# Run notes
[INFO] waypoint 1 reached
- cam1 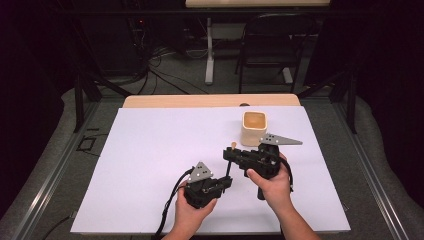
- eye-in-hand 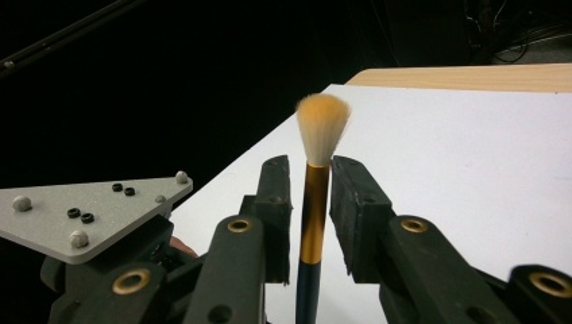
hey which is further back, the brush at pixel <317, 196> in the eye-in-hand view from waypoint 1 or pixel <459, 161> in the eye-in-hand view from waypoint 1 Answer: Pixel <459, 161> in the eye-in-hand view from waypoint 1
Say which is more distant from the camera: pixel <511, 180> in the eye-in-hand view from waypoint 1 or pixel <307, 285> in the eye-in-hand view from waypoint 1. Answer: Pixel <511, 180> in the eye-in-hand view from waypoint 1
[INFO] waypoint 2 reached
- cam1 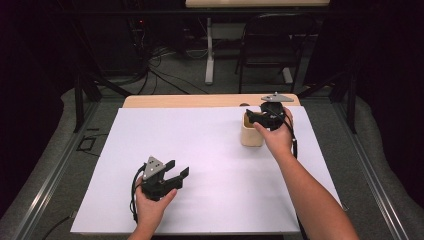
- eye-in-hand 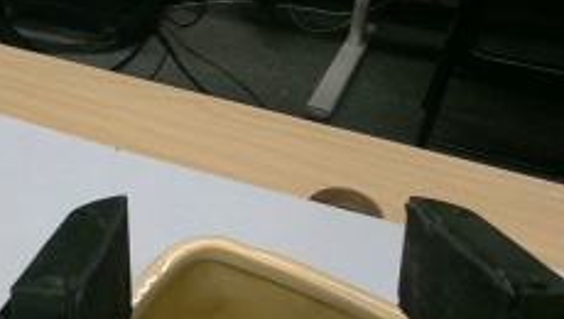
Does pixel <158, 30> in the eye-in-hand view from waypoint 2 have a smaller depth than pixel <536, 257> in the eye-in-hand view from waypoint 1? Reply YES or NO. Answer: NO
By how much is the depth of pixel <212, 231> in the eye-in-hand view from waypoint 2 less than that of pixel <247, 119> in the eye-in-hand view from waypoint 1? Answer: 971 mm
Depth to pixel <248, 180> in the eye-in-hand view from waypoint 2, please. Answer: Roughly 353 mm
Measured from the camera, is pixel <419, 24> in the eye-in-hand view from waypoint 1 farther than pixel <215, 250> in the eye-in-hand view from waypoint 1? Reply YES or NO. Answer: YES
